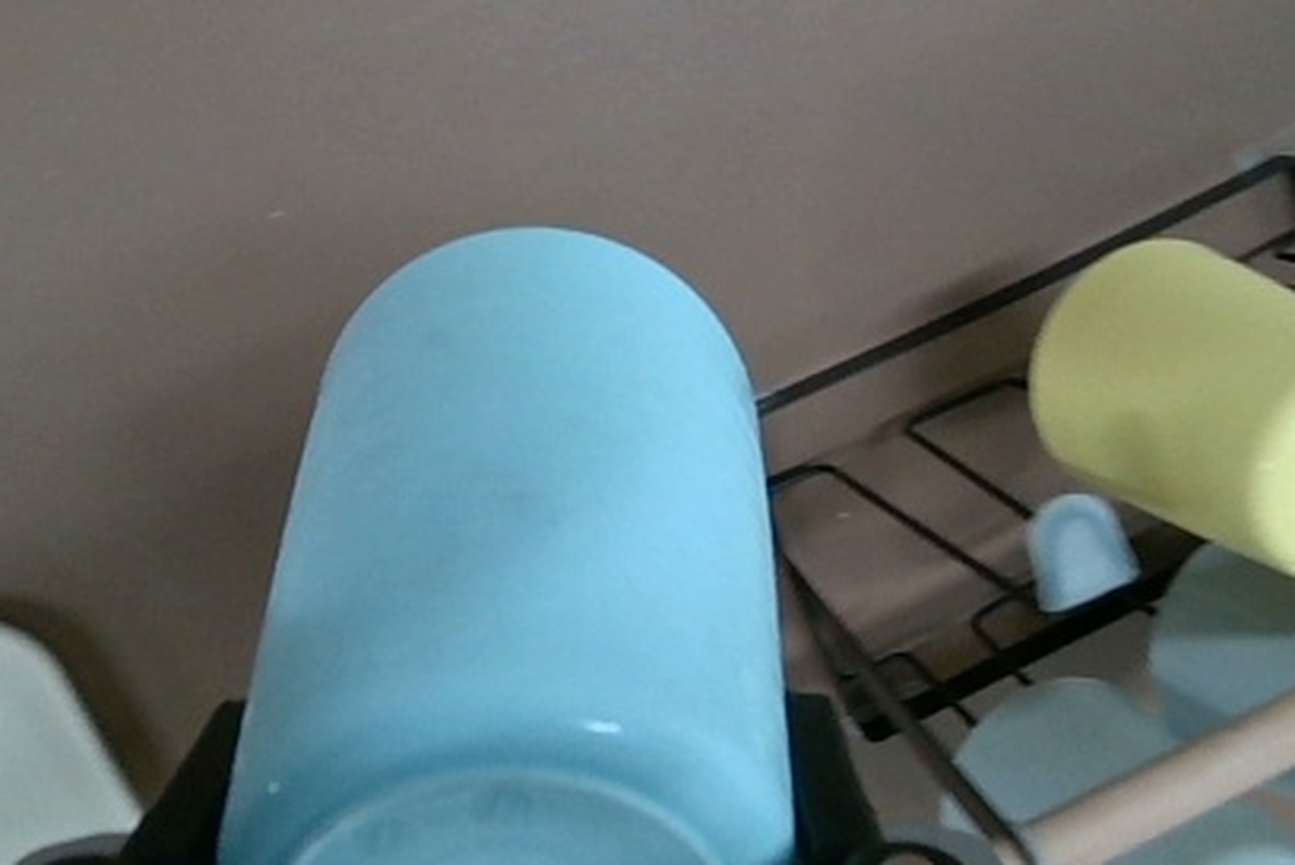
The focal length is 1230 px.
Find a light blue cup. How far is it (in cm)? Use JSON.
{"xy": [508, 819], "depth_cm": 11.3}
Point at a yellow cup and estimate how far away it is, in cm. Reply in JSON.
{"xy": [1217, 400], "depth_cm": 28.8}
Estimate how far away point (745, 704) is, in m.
0.126
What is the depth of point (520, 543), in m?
0.130
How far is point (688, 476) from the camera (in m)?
0.148
